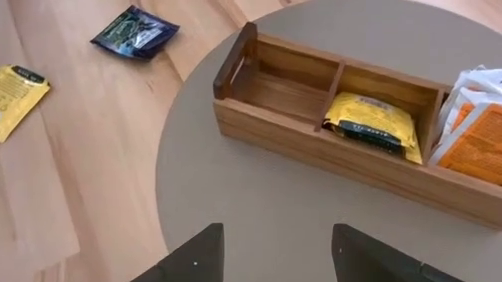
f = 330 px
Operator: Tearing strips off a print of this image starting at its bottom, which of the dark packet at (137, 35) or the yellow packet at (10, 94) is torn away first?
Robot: the yellow packet
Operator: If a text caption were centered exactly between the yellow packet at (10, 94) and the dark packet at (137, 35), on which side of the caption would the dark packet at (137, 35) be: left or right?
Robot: right
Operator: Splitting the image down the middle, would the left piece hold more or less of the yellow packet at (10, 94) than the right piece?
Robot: more
